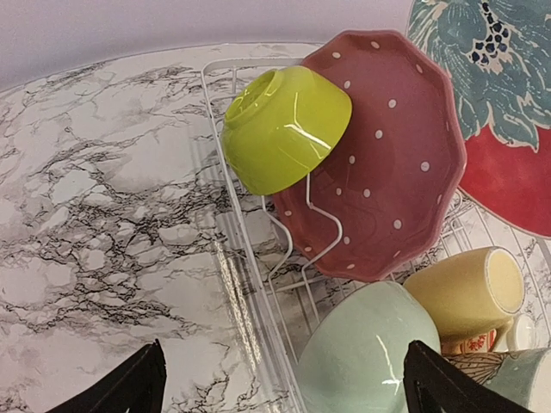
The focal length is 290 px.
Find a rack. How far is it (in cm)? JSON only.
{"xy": [299, 296], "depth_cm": 26.9}
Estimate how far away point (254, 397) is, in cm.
21.8
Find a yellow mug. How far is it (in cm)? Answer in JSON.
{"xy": [471, 292], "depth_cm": 18.0}
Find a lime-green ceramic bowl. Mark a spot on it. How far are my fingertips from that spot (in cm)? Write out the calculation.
Where the fingertips would meet: at (283, 363), depth ≈ 9.3 cm
Lime-green ceramic bowl: at (287, 120), depth ≈ 18.5 cm
Ahead = object depth - fingertip depth = 18.5 - 9.3 = 9.2 cm
Right of the fingertips ≈ 0.4 cm
Down from the fingertips ≈ -11.4 cm
Distance = √(ahead² + right² + down²) = √(9.2² + 0.4² + (-11.4)²) = 14.7 cm
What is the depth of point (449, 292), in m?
0.198
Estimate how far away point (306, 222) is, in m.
0.262
